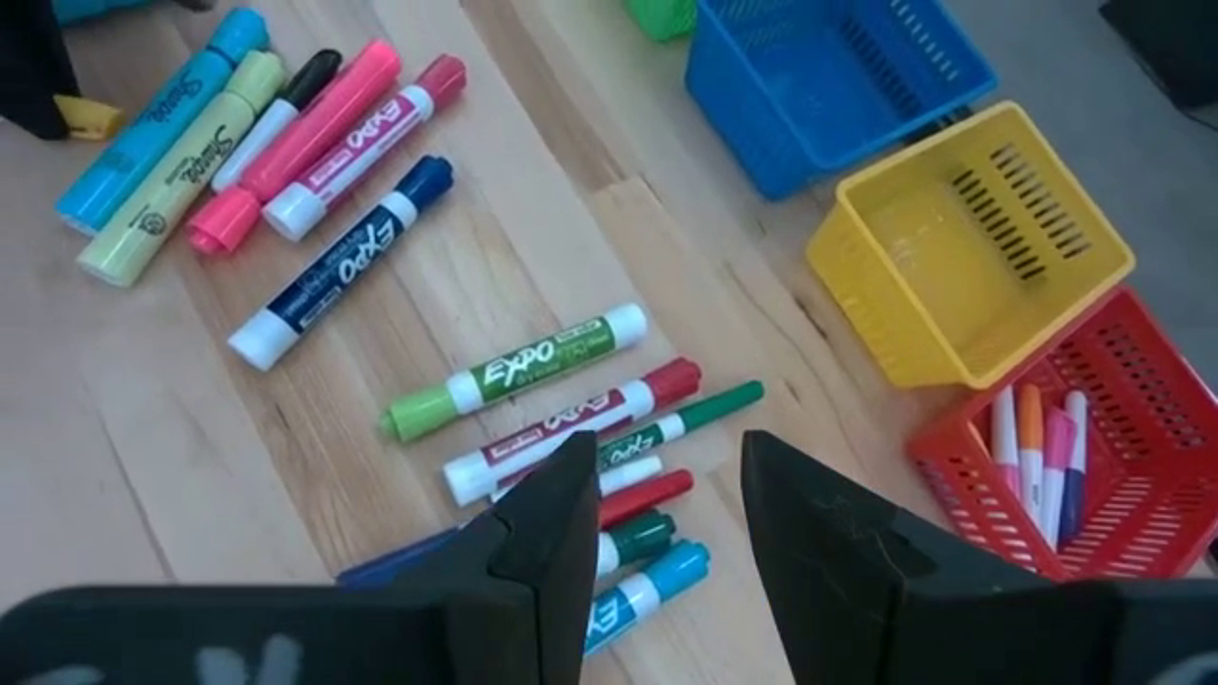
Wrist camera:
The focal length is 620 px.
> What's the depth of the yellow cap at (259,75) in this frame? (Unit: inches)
10.7
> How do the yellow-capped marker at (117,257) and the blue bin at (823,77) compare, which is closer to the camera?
yellow-capped marker
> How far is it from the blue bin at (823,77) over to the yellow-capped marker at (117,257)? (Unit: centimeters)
38.0
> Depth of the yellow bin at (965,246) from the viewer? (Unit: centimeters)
37.1
